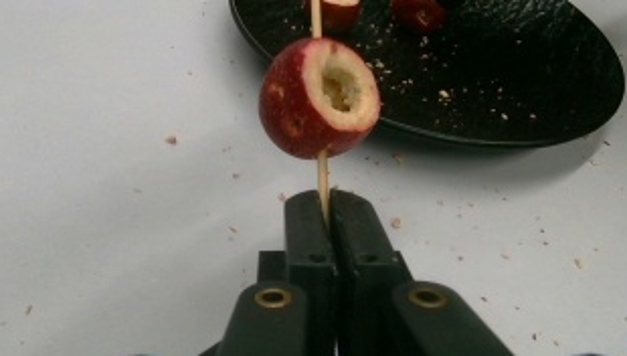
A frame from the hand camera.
Distance, point column 346, row 229 to the red cored fruit seen at column 318, row 100?
=> 2.6 centimeters.
Depth-wise, point column 530, row 124 or the red cored fruit seen at column 318, row 100: which comes first?
=> The red cored fruit seen at column 318, row 100.
In terms of distance from the camera, does point column 381, row 255 exceed point column 237, row 265? True or false?
=> False.
How far are point column 381, row 255 and point column 530, row 124 from each other?
=> 15.2 centimeters.
